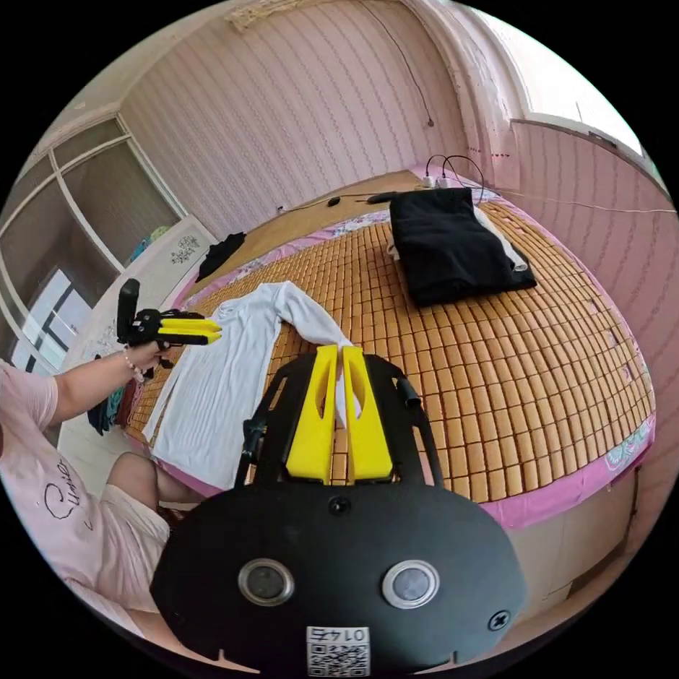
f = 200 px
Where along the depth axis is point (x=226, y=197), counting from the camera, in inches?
60.9 in.
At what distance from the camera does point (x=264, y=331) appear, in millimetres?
584 mm.
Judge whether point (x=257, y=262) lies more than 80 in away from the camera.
No.
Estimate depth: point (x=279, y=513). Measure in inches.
1.6 in.
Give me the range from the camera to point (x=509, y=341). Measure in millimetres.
307 mm.
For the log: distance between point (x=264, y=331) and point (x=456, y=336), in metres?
0.510 m.
